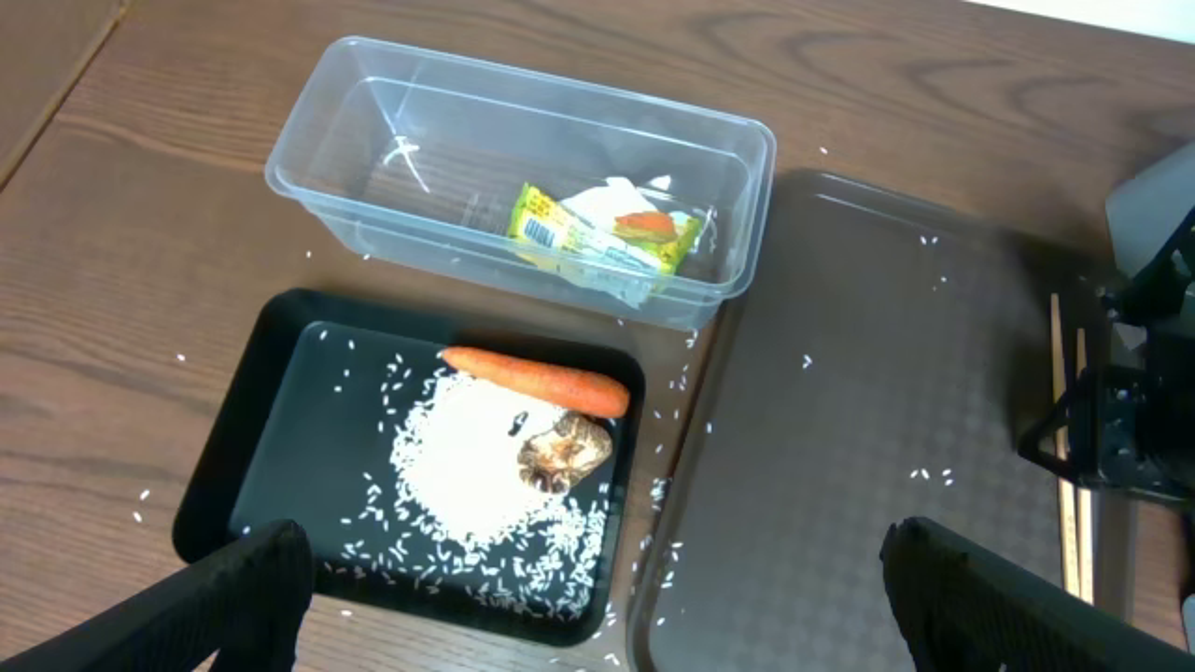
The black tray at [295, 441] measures 0.276 metres across.
